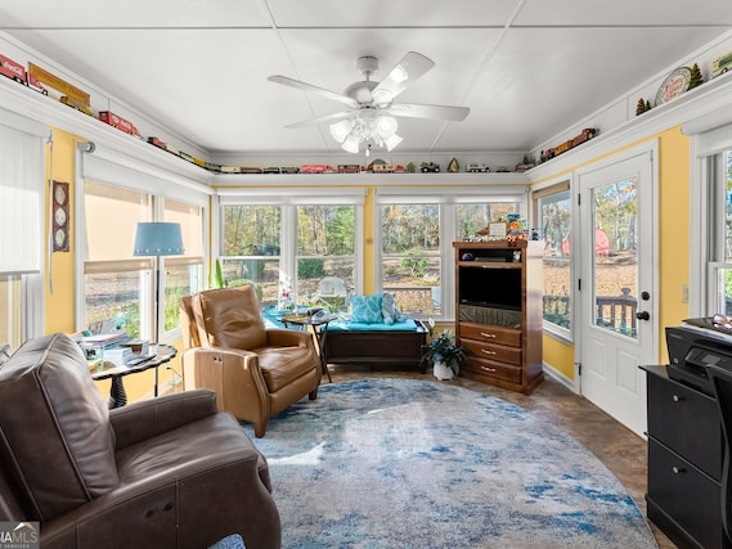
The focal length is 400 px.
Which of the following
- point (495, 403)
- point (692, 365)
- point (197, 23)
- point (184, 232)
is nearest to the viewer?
point (692, 365)

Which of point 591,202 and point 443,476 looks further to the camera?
point 591,202

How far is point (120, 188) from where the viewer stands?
320 cm

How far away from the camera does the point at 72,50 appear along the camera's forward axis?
2.31 meters

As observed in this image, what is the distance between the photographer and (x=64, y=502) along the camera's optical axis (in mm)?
1151

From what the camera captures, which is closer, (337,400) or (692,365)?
(692,365)

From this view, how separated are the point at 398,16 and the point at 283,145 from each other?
103 inches

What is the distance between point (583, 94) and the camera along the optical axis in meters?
2.96

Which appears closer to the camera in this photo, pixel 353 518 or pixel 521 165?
pixel 353 518

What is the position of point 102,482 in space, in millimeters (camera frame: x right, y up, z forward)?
(-801, -634, 1225)

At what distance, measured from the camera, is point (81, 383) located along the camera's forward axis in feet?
4.40

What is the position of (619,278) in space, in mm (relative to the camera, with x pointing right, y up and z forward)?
(1999, -31, 3146)

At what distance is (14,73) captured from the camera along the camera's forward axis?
2.10m

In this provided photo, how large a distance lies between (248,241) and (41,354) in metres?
3.62

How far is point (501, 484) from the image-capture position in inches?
86.1

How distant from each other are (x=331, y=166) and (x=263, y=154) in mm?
814

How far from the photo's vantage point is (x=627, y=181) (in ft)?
9.90

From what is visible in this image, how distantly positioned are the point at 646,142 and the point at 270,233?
3.75m

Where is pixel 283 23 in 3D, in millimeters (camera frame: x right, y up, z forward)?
(-414, 1262, 2021)

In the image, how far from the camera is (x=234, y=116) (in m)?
3.43

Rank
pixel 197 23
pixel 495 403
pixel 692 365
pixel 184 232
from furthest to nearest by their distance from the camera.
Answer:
1. pixel 184 232
2. pixel 495 403
3. pixel 197 23
4. pixel 692 365

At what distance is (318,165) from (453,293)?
86.1 inches

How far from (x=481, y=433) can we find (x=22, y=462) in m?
2.52
